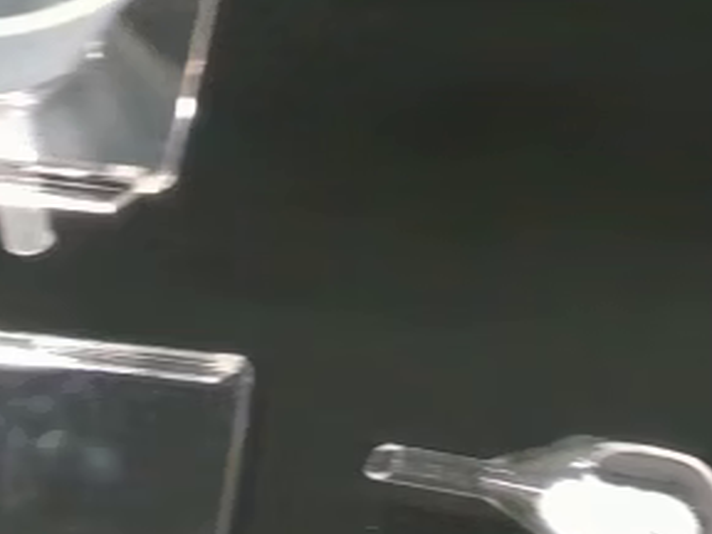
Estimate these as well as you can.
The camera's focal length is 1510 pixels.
Question: Give me the depth of point 616,285. Round it. Reply in plain English.
Answer: Point 616,285 has a depth from the camera of 50cm.

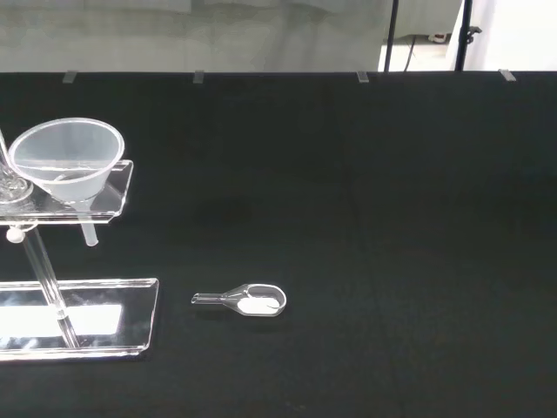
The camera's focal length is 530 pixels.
Question: Give me the depth of the funnel at 71,157. Round it. Reply in plain English.
Answer: The funnel at 71,157 has a depth from the camera of 47cm.

